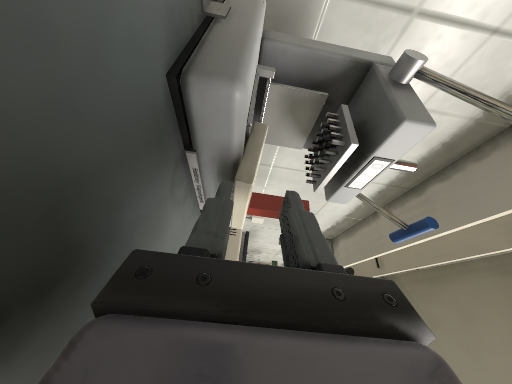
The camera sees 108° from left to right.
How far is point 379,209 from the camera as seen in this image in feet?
1.137

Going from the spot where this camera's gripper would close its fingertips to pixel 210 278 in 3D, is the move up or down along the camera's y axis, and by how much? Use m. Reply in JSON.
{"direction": "down", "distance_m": 0.020}

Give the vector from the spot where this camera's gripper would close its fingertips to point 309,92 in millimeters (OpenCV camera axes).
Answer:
(70, -139, 94)

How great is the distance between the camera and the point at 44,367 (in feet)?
0.204

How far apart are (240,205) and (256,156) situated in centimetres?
5.3

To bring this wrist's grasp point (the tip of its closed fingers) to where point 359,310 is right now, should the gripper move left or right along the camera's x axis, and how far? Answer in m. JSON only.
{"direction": "right", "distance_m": 0.030}

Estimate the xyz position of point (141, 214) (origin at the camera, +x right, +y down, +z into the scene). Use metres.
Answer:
(-0.067, 0.013, 0.109)

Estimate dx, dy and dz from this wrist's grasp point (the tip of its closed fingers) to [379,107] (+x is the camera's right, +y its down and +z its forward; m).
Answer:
(0.144, -0.106, 0.066)

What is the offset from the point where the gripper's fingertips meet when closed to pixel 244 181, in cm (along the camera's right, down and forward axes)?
(-1.1, -1.6, 0.2)

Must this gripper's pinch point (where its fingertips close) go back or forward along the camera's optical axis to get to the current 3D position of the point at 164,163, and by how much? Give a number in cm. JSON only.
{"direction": "back", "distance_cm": 2.4}

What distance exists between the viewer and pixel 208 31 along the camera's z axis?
0.474ft

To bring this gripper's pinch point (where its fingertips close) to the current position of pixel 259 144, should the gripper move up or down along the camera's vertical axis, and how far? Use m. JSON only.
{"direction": "up", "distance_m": 0.053}

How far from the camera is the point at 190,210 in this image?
0.216 meters

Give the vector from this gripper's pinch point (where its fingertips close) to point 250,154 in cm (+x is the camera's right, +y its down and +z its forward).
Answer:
(-0.6, -4.2, 1.8)

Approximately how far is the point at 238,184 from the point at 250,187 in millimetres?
11

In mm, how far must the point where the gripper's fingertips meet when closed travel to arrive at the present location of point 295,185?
642

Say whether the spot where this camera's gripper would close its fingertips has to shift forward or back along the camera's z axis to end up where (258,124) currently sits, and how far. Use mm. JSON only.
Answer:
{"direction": "forward", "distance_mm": 41}

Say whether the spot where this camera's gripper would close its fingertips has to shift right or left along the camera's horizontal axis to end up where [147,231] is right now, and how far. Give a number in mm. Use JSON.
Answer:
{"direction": "left", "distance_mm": 71}

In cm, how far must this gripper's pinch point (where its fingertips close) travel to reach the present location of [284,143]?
20.1
